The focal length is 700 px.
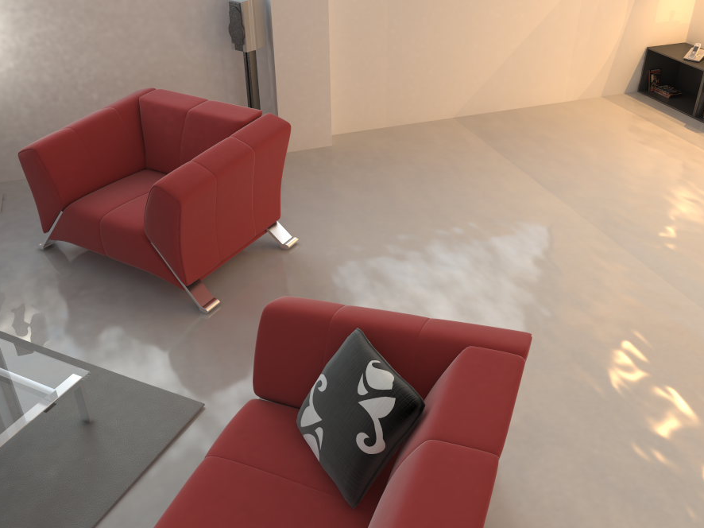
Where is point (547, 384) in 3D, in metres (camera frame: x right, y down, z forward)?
(0.86, 0.53, 3.10)

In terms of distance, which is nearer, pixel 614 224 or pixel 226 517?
pixel 226 517

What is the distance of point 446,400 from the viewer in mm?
1989

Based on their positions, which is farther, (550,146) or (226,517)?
(550,146)

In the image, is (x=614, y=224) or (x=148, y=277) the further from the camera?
(x=614, y=224)

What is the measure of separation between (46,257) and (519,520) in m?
2.94

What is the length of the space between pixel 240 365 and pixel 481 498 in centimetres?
174

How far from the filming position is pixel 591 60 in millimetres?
5972

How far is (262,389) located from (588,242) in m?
2.41

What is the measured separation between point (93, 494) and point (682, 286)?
119 inches

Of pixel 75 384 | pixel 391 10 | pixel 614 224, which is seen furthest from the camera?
pixel 391 10

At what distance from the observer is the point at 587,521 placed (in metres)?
2.51

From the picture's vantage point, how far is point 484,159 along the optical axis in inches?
201

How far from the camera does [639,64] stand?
616 cm

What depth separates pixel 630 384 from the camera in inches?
122

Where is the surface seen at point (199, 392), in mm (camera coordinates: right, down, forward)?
(-668, 560, 3078)

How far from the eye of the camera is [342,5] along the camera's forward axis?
5015 mm

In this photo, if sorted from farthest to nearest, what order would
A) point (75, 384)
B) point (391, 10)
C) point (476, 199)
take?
point (391, 10) > point (476, 199) > point (75, 384)

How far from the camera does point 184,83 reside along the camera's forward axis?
4.93 metres

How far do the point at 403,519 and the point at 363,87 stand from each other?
13.8 ft

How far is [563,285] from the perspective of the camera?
3749 mm

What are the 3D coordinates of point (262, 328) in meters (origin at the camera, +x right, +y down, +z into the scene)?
(-0.31, 0.22, 2.45)

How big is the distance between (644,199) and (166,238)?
3033 millimetres
